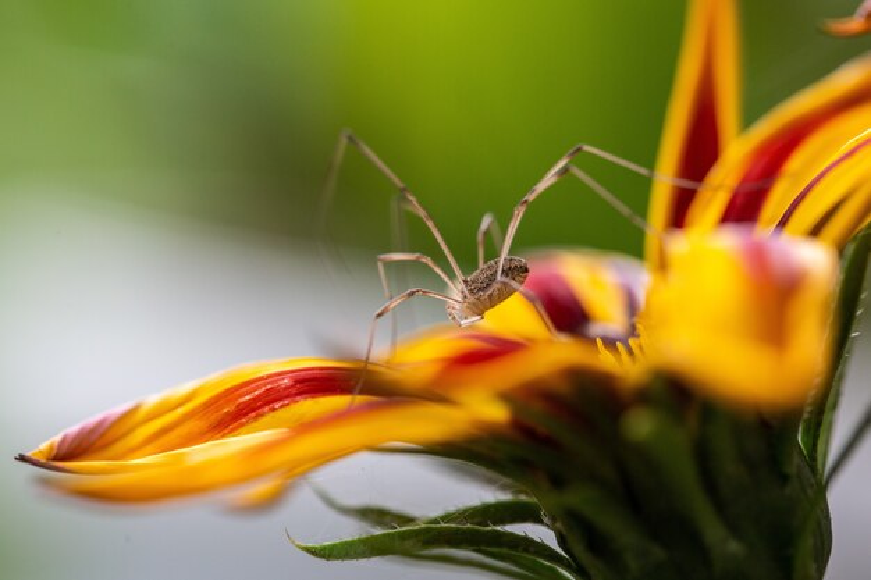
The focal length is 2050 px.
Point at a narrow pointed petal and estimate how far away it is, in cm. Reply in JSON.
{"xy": [245, 430], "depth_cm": 15.7}
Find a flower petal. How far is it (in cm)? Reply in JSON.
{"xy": [270, 454], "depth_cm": 14.2}
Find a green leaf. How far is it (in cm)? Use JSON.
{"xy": [450, 518], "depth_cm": 16.2}
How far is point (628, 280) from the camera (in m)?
0.206
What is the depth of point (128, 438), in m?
0.155
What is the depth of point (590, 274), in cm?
21.0
